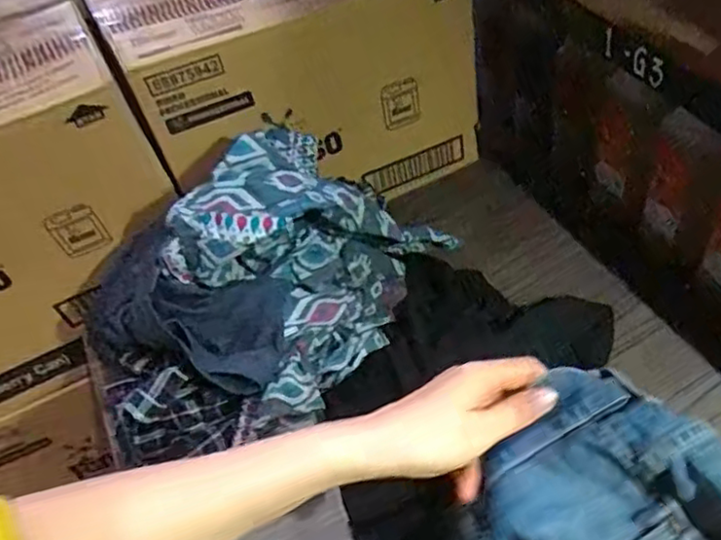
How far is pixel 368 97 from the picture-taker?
0.801 metres

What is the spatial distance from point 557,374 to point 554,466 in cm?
6.2

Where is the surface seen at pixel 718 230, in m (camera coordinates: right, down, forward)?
(0.507, -0.057, 0.864)

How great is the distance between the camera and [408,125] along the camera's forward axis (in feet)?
2.794

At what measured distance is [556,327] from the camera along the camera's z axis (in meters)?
0.683

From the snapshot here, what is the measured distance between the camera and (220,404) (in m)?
0.689

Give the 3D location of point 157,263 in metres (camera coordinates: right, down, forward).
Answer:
(-0.201, -0.006, 0.691)

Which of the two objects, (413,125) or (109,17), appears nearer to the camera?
(109,17)

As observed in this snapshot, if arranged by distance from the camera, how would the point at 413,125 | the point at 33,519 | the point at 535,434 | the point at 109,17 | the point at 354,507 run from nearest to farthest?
the point at 33,519 → the point at 535,434 → the point at 354,507 → the point at 109,17 → the point at 413,125

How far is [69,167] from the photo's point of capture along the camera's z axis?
697 millimetres

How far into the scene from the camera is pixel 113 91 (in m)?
0.664

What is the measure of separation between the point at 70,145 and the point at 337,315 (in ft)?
1.012

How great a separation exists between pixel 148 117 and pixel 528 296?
0.466m

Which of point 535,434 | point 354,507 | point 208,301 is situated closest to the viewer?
point 535,434

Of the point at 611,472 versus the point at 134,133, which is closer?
the point at 611,472

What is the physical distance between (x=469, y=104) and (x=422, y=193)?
0.138 meters

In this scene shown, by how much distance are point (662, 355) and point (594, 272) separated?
135 millimetres

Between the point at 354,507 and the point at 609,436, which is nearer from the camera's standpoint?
the point at 609,436

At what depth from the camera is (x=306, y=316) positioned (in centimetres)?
68.7

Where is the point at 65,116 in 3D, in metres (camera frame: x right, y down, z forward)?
(-0.275, -0.145, 0.666)

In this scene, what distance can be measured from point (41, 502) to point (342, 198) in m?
0.386

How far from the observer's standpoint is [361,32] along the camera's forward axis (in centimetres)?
73.3

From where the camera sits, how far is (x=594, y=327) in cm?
68.0
